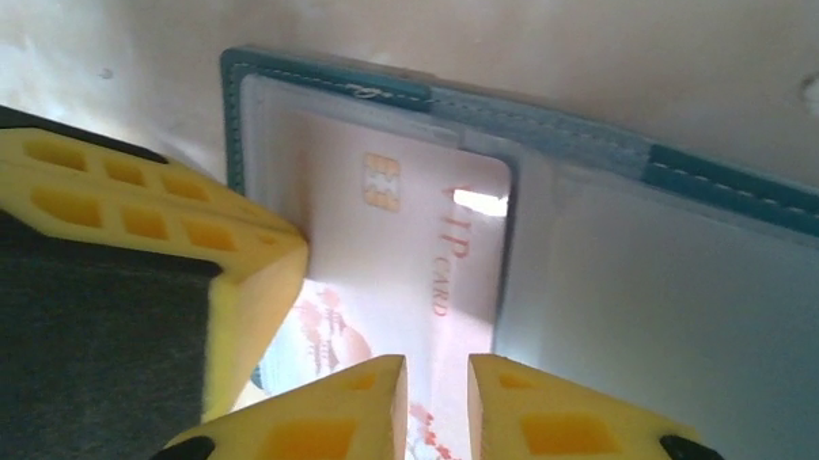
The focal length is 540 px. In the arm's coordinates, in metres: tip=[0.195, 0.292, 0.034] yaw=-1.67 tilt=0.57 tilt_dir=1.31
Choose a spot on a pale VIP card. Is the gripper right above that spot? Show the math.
Pale VIP card: pixel (402, 216)
Spot straight below the gripper: (485, 326)
Gap right in the picture ≈ -0.019 m
Gap up in the picture ≈ 0.020 m
Picture right, in the arm's axes = (cos(yaw), sin(yaw)) = (cos(-1.67), sin(-1.67)) = (-0.099, -0.995)
Picture up, in the arm's axes = (-sin(yaw), cos(yaw)) = (0.995, -0.099)
Move = gap right · picture right + gap up · picture up = -0.019 · (-0.099, -0.995) + 0.020 · (0.995, -0.099) = (0.022, 0.017) m
Target = tip + move = (0.195, 0.292) + (0.022, 0.017) = (0.217, 0.309) m
Length of the move = √(0.022² + 0.017²) = 0.028 m
Lined up (within 0.02 m)? 0.028 ≥ 0.02, so no
